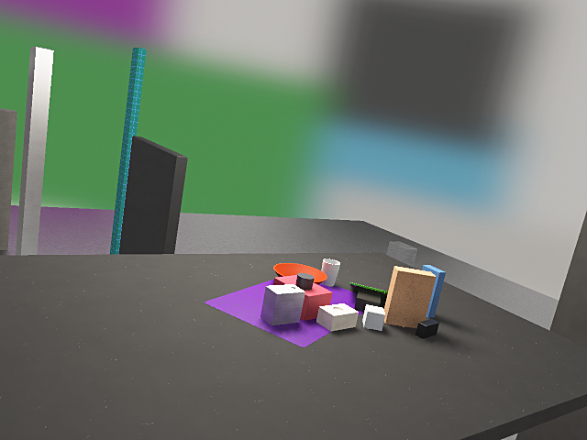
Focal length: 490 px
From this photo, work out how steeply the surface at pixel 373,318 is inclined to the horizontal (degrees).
90
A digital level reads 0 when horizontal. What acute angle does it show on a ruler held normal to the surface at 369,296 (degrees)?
88
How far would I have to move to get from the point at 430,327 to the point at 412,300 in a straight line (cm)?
7
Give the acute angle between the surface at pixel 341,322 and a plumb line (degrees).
0
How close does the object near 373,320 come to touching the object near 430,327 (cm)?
7
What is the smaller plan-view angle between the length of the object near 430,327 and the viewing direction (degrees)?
46
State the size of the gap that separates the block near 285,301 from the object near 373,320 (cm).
14
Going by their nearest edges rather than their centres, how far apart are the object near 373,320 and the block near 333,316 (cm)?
2
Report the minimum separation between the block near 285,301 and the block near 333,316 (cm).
4
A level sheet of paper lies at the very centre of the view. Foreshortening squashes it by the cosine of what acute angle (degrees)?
78
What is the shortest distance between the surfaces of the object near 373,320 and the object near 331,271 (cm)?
20
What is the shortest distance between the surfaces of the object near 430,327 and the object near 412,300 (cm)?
1
